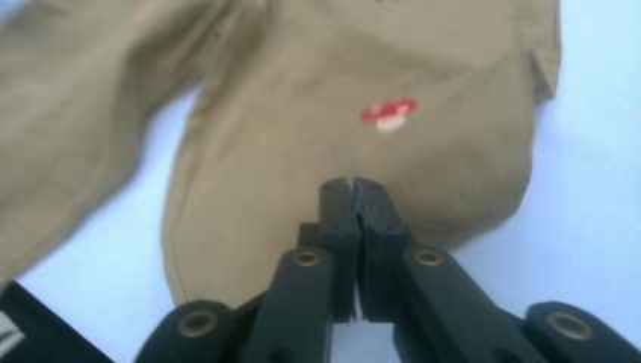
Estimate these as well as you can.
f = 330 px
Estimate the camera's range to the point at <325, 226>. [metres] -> 0.080 metres
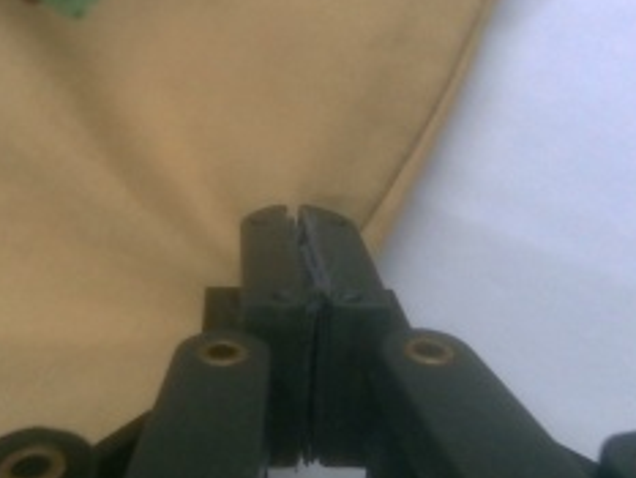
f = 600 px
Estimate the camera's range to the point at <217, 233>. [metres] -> 0.112 metres
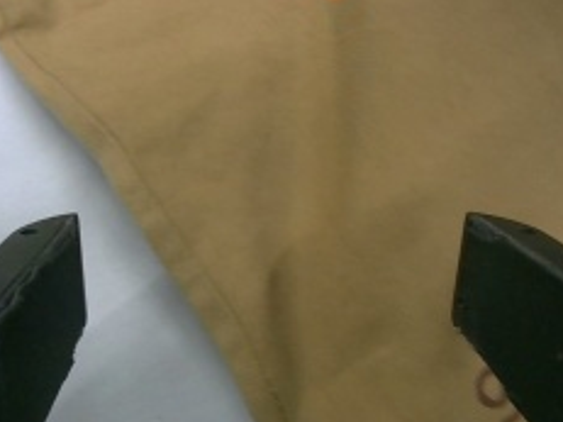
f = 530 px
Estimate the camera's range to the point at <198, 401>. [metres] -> 0.121 metres
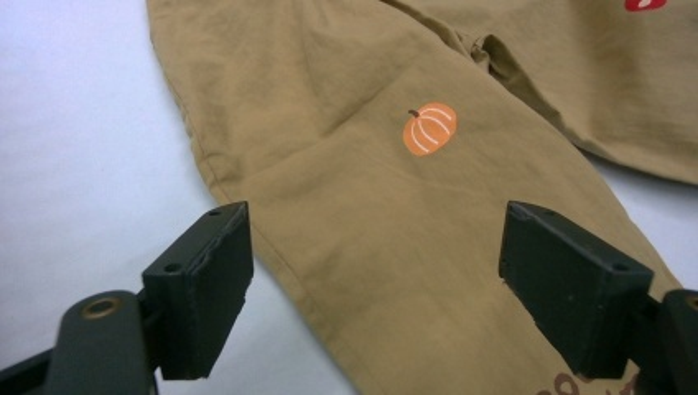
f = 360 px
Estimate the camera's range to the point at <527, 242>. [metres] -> 0.090 metres
